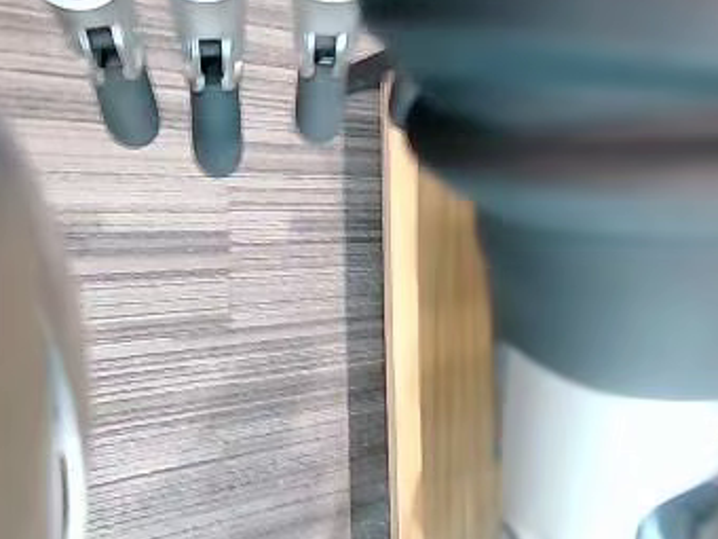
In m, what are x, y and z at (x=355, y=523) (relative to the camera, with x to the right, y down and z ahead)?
(-0.006, 0.283, 0.732)

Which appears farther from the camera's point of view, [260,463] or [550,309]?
[260,463]

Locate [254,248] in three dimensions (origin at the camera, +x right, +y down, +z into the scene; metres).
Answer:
(-0.106, -0.023, 0.635)

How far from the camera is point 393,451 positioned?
2.098 ft

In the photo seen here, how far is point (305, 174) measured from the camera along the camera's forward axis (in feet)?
2.194

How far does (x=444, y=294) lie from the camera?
64.2 cm

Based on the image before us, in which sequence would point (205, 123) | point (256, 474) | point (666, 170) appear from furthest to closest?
point (256, 474) > point (205, 123) > point (666, 170)

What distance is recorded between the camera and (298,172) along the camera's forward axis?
665mm

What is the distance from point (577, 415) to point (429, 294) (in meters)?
0.568

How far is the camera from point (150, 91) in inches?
6.16

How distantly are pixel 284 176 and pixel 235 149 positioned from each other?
1.632 feet

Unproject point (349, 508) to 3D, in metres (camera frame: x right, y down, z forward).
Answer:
(-0.013, 0.264, 0.725)

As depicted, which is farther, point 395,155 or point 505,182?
point 395,155

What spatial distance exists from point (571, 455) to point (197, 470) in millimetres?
590

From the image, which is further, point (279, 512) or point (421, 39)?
point (279, 512)

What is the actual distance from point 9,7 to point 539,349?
1.823 feet

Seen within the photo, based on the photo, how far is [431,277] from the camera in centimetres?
63.6

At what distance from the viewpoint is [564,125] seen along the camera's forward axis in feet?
0.191

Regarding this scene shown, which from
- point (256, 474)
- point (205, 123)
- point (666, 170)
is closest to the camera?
point (666, 170)

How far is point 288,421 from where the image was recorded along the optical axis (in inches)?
26.33

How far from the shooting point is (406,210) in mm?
626
